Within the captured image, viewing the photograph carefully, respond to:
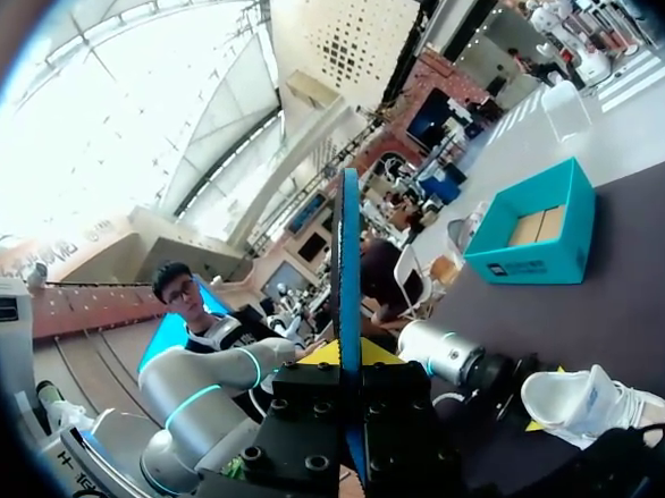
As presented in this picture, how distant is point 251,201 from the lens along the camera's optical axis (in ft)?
25.463

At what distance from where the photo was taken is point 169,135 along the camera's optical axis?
4.668 metres

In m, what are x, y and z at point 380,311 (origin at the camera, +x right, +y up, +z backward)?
(0.445, -0.584, -2.145)

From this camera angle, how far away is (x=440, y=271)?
7.586 ft

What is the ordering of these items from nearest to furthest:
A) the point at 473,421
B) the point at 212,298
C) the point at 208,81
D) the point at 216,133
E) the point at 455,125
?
the point at 473,421, the point at 212,298, the point at 208,81, the point at 455,125, the point at 216,133

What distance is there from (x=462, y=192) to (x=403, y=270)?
3187 mm

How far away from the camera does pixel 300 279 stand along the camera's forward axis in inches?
302.10

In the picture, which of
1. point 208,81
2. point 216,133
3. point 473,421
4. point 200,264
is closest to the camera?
point 473,421

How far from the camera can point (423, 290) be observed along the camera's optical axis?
194.7 centimetres

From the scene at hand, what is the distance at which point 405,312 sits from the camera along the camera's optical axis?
1.958 m

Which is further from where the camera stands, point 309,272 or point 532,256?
point 309,272

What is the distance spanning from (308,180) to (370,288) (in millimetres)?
6767

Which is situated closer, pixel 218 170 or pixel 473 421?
pixel 473 421

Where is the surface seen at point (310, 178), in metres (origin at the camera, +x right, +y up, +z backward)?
(-0.801, 2.470, -8.146)

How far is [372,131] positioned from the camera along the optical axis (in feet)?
22.640

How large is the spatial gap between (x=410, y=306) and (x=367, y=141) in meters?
6.580

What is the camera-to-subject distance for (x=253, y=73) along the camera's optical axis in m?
5.459

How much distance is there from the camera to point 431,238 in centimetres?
389.5

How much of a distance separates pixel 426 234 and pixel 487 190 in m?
1.602

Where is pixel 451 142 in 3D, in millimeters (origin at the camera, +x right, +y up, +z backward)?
(3170, 2942, -5465)

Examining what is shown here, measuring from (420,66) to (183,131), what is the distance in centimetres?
664.6

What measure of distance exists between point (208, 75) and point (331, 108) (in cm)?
410.0

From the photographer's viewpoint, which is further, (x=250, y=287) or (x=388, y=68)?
(x=250, y=287)
